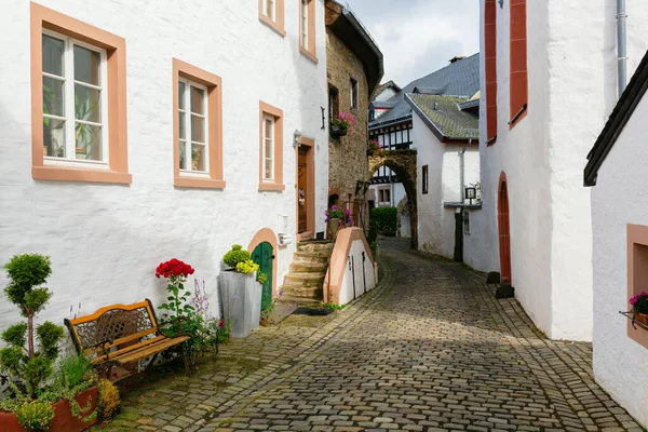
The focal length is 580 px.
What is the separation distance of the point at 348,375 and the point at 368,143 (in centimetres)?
1454

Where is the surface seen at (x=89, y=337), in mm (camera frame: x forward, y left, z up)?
(5273, 2146, -1110)

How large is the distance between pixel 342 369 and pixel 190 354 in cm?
167

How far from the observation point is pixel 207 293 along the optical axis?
773cm

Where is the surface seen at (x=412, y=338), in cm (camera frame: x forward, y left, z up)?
(783, -119, -166)

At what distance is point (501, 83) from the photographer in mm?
12336

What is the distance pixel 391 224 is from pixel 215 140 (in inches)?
1208

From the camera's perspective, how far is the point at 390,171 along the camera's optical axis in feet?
121

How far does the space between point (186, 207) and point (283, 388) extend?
8.74 feet

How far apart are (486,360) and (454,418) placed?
2.13m

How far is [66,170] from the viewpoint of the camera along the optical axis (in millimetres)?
5223

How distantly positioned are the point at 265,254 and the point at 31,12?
18.4 ft

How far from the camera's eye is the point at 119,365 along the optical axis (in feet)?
16.3

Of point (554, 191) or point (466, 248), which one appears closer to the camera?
point (554, 191)

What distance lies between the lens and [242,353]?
7.09 meters

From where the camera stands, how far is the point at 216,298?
26.1ft

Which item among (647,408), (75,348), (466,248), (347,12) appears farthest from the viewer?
(466,248)

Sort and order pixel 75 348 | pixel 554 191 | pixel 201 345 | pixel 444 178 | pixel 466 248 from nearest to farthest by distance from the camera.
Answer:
1. pixel 75 348
2. pixel 201 345
3. pixel 554 191
4. pixel 466 248
5. pixel 444 178

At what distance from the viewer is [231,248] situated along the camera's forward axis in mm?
8430

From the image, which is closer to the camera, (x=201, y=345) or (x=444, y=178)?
(x=201, y=345)

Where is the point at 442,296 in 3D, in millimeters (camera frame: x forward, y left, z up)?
(12102, -2479, -1687)

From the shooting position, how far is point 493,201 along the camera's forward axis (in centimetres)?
1425

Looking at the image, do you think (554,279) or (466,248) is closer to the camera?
(554,279)
